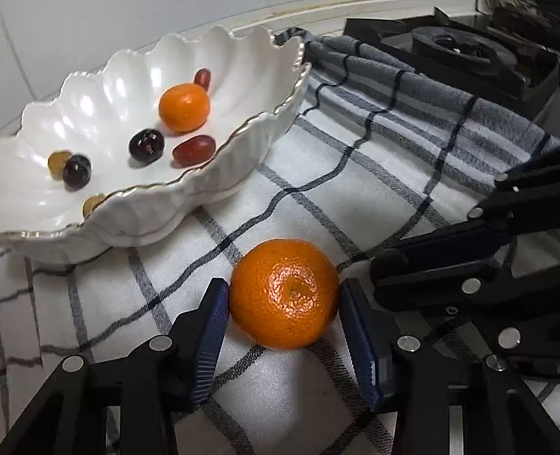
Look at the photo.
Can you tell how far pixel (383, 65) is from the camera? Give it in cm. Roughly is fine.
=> 22 centimeters
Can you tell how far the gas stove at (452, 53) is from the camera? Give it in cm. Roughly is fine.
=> 21 centimeters
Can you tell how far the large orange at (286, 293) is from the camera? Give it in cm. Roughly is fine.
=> 11 centimeters
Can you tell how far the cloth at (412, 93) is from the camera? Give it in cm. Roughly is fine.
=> 21 centimeters
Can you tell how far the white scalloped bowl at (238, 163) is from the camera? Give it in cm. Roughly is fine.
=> 14 centimeters
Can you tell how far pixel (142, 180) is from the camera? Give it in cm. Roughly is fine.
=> 21 centimeters
